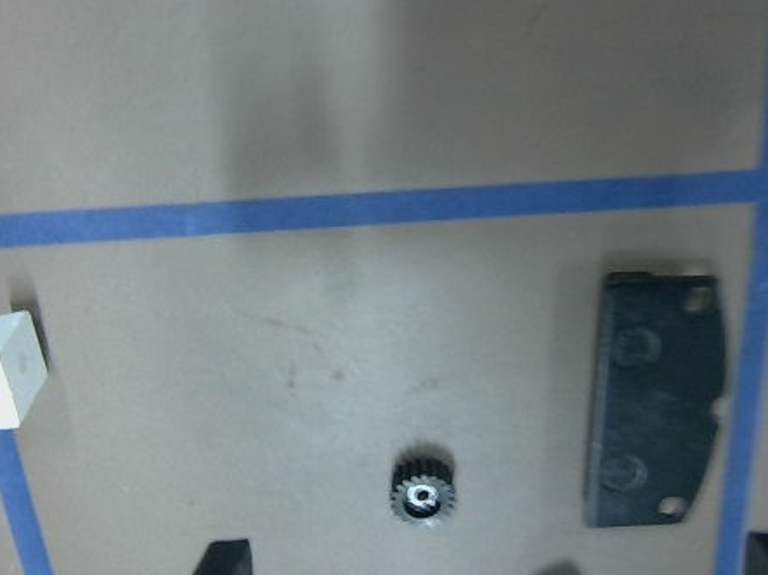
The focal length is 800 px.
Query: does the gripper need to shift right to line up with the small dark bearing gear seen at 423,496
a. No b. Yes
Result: a
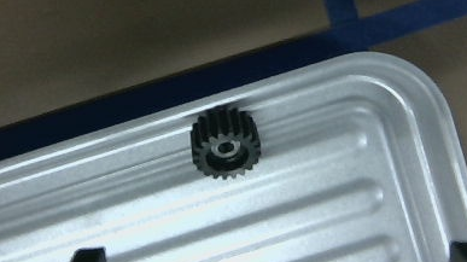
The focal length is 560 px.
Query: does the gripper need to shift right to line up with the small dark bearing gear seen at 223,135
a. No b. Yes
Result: a
